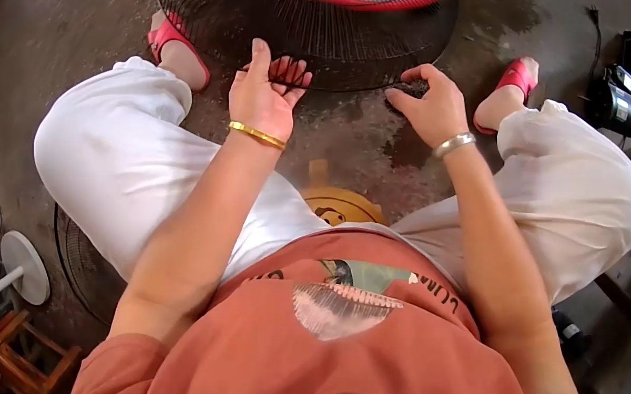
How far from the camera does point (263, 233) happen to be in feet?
1.333

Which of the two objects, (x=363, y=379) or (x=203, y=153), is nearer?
(x=363, y=379)

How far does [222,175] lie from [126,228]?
0.405 feet

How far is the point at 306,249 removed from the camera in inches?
13.62

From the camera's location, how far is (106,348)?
0.720 feet

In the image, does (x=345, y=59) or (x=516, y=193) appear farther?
(x=345, y=59)

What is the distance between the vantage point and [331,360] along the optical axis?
0.196 metres

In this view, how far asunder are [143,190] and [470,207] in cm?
35.1

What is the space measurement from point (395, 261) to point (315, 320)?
123 millimetres

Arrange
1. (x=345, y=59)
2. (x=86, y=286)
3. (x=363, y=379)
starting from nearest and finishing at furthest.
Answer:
1. (x=363, y=379)
2. (x=345, y=59)
3. (x=86, y=286)

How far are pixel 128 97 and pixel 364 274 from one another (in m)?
0.334

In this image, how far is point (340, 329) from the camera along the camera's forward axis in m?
0.229

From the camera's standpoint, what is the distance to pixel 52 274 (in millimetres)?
874

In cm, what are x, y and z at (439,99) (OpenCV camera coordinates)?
(14.3, -11.3, 34.1)

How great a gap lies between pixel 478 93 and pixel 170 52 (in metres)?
0.686

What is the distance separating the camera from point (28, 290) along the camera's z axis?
2.832ft

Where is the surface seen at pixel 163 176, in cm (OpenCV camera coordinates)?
(-16.9, -2.5, 33.1)

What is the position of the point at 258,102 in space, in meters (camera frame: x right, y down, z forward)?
(-0.057, -0.097, 0.318)

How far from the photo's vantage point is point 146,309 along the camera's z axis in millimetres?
282

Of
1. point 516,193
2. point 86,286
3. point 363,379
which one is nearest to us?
point 363,379

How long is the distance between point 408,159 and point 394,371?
611 millimetres

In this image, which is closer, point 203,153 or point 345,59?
point 203,153

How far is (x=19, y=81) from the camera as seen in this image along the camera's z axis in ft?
2.154
